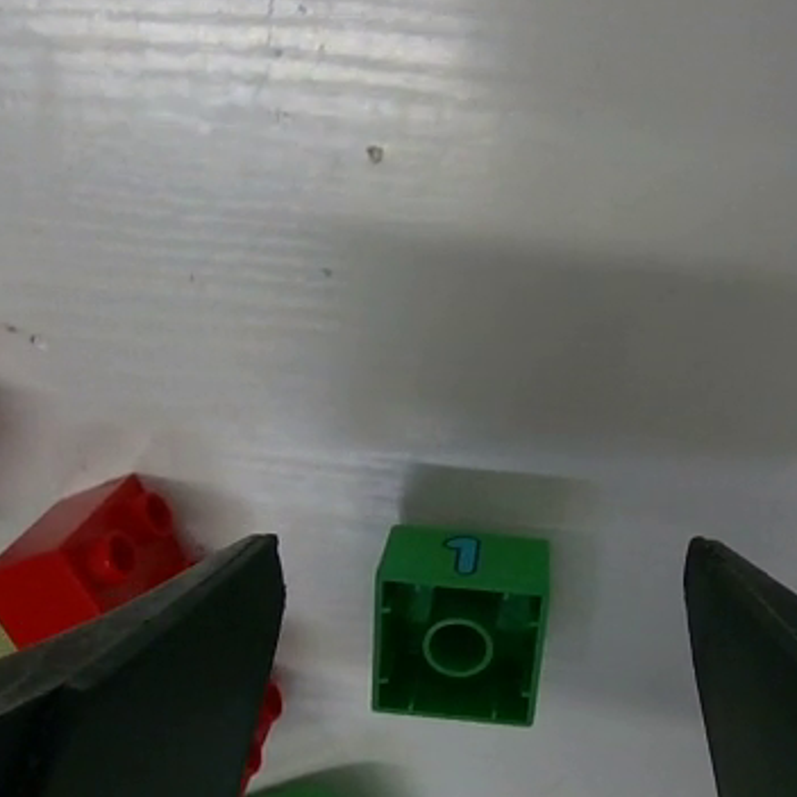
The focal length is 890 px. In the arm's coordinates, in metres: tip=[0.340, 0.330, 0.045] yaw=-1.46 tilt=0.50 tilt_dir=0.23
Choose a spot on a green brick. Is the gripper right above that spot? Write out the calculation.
Green brick: pixel (462, 598)
Where the gripper would land: (496, 487)
Offset right in the picture ≈ -0.005 m
Offset up in the picture ≈ -0.016 m
Picture right, in the arm's axes = (cos(yaw), sin(yaw)) = (cos(-1.46), sin(-1.46)) = (0.111, -0.994)
Picture up, in the arm's axes = (-sin(yaw), cos(yaw)) = (0.994, 0.111)
Move = offset right × picture right + offset up × picture up = -0.005 × (0.111, -0.994) + (-0.016) × (0.994, 0.111) = (-0.016, 0.003) m
Target = tip + move = (0.340, 0.330) + (-0.016, 0.003) = (0.324, 0.333) m
Distance to move = √((-0.016)² + 0.003²) = 0.016 m
Lined up (within 0.02 m)? 0.016 < 0.02, so yes
